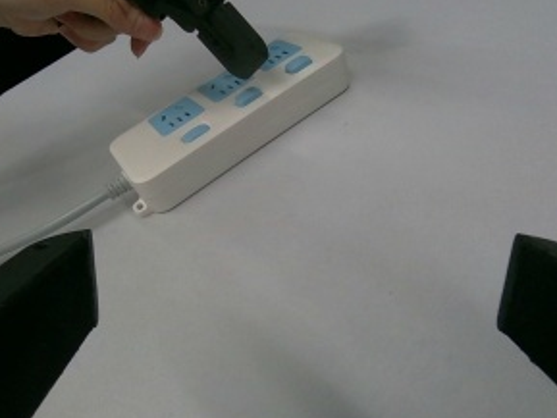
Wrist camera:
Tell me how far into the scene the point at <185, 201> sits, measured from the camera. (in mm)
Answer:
266 mm
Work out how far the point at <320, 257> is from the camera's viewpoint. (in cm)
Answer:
20.6 cm
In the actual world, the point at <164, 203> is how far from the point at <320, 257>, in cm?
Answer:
10.9 cm
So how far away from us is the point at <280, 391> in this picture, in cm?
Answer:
16.8 cm
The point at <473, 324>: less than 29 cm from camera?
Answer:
Yes
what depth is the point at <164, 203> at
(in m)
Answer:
0.258 m
